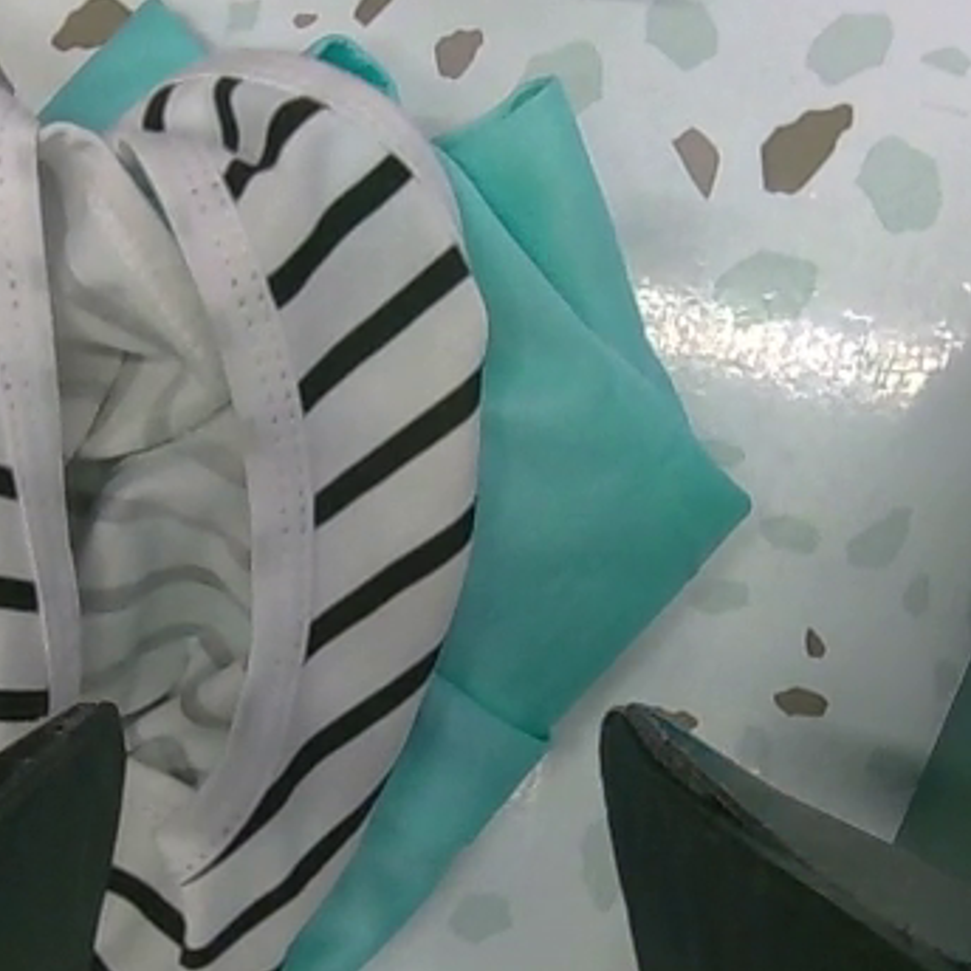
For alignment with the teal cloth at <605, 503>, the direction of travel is right.
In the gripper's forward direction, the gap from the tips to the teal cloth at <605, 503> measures 58 millimeters.
